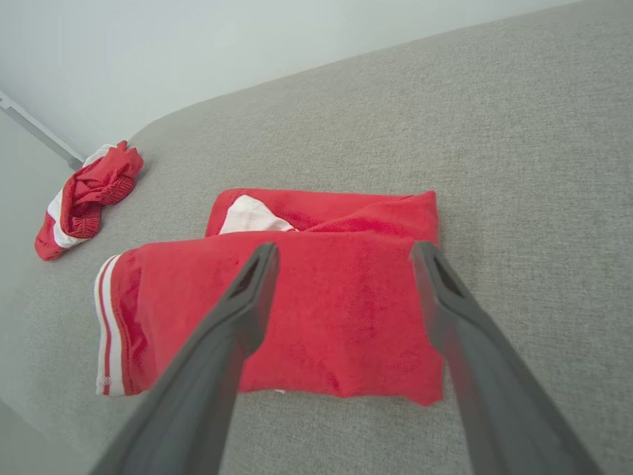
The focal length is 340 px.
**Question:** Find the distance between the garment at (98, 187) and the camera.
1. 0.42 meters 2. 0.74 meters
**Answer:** 1

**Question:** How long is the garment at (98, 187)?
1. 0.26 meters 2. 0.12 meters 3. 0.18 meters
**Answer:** 3

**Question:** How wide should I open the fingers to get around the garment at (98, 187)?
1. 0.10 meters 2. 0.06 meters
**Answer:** 2

